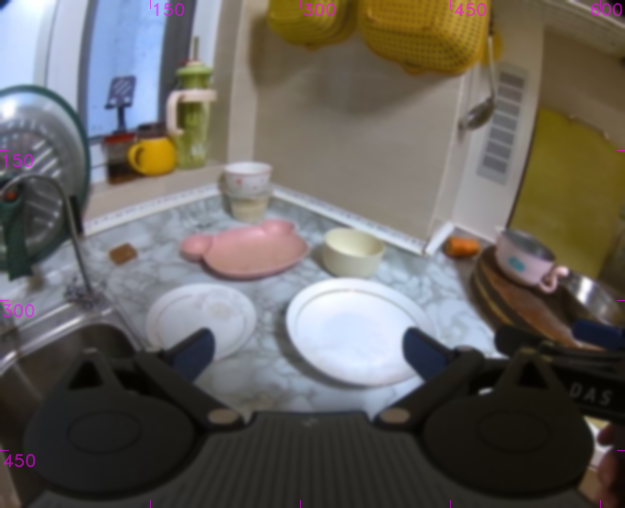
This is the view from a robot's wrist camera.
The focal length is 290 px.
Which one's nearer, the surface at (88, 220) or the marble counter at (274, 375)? It's the marble counter at (274, 375).
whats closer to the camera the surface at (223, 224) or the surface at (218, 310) The surface at (218, 310) is the nearer one.
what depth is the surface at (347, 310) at Close to 42.8 centimeters.
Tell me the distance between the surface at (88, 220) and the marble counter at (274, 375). Roughly 45.8 centimeters.
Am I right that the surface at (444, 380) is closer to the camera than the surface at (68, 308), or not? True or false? true
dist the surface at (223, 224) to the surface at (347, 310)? Best guess: 37.8 centimeters.
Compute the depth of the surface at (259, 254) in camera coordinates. The camera is 55.4 centimeters from the surface at (259, 254).
